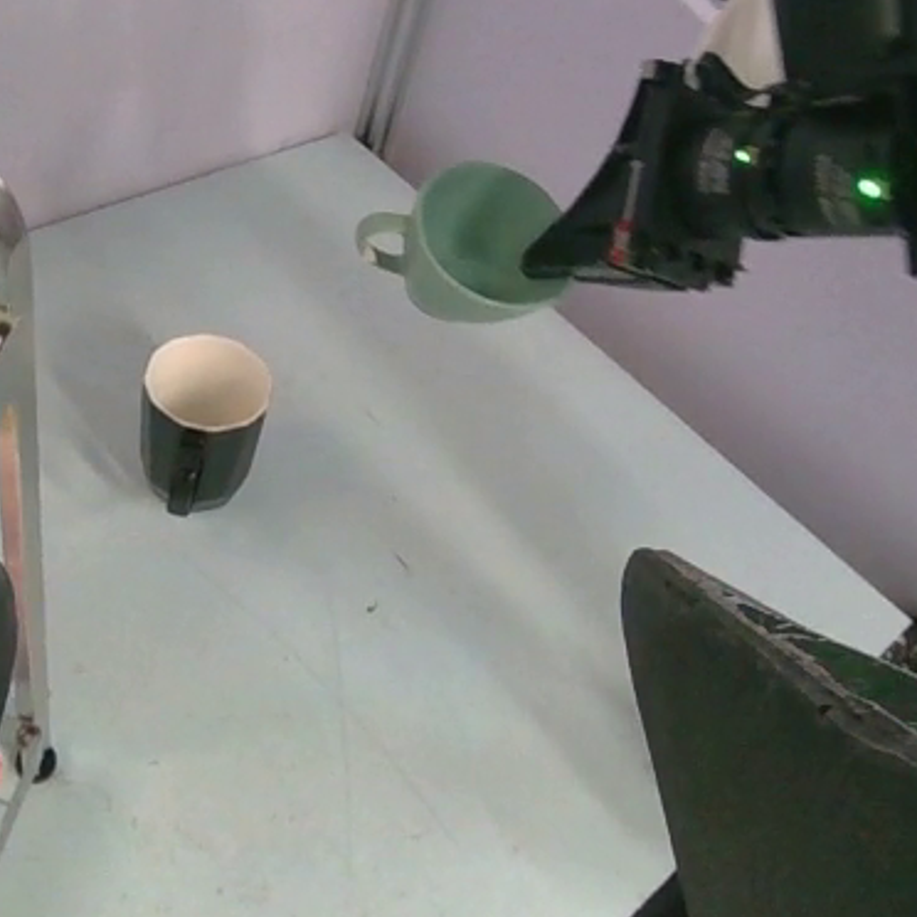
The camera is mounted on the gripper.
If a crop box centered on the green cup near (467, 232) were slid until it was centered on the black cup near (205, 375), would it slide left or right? left
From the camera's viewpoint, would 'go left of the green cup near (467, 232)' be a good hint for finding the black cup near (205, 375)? yes
